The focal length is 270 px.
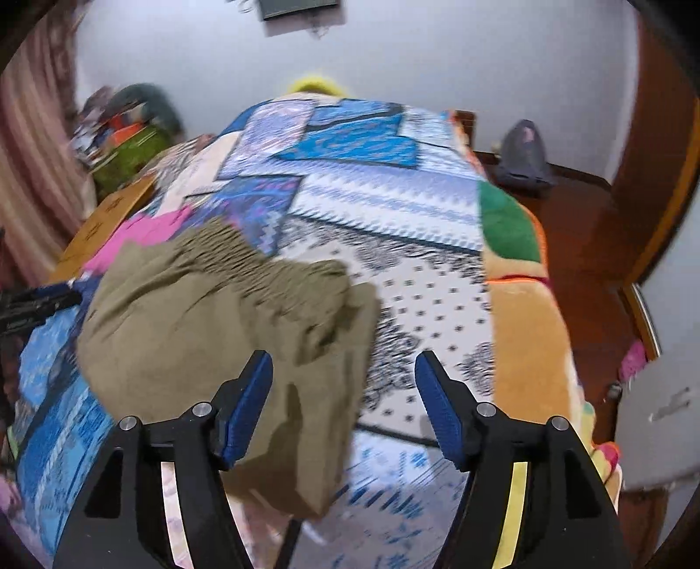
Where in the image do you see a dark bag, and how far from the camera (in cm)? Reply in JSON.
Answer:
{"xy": [523, 157], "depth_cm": 105.3}

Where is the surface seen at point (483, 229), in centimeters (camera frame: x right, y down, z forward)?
(17.5, -7.5, 29.6)

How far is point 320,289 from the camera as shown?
20.0 centimetres

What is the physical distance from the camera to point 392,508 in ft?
0.40

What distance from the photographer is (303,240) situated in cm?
29.2

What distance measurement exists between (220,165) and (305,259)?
419 millimetres

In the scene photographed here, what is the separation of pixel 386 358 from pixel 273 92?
158.8cm

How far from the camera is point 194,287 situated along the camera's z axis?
0.603 ft

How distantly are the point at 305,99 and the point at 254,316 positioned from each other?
0.72 m

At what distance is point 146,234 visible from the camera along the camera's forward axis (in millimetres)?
384

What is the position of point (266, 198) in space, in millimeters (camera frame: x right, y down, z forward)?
(-95, -116, 317)

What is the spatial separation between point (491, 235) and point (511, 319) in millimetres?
120

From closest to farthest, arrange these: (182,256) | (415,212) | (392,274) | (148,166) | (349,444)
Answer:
(349,444) → (182,256) → (392,274) → (415,212) → (148,166)

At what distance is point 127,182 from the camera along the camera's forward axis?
3.796 ft

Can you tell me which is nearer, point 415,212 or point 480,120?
point 415,212

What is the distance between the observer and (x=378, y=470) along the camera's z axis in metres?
0.14

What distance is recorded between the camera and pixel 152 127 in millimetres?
1169
